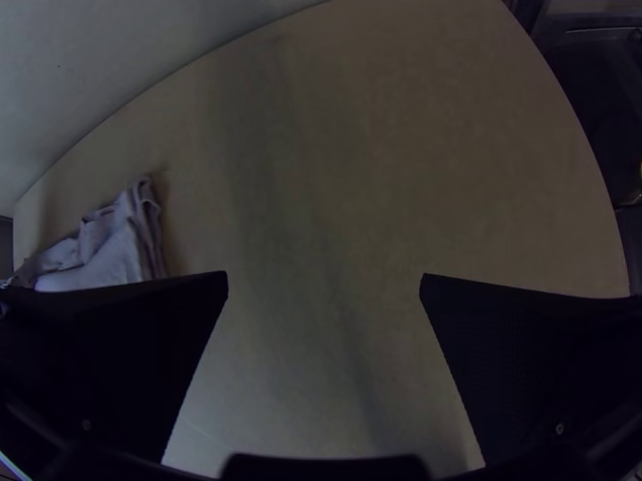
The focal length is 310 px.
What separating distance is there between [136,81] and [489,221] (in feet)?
1.786

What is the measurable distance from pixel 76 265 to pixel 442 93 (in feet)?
1.952

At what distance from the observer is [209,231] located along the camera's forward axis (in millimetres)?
342

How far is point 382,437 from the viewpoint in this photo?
0.275m

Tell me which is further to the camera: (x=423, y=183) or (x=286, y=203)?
(x=286, y=203)

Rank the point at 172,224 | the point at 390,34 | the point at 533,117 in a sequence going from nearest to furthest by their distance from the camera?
the point at 533,117, the point at 390,34, the point at 172,224

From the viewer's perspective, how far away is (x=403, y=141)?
11.46 inches

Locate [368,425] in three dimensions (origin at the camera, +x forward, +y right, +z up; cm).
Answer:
(28.0, 4.9, -19.8)

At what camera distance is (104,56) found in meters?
0.312

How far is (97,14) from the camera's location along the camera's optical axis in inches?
9.33

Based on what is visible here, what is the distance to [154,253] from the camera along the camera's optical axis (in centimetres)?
35.4

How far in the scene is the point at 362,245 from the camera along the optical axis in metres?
0.296

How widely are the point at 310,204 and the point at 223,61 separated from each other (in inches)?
9.85

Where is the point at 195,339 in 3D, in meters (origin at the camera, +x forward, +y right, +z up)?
(0.085, -0.038, -0.031)

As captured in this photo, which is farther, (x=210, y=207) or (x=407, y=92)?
(x=210, y=207)

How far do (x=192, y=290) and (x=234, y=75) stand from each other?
36.4 cm

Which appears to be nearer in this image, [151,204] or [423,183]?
[423,183]

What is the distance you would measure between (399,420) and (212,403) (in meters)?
0.220

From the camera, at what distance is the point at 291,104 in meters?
0.326

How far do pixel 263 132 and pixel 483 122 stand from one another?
0.245 m

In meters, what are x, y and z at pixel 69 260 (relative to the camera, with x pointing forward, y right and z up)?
(0.403, -0.437, -0.052)

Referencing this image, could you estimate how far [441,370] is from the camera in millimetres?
266

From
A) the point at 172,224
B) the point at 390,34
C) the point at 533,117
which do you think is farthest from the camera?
the point at 172,224
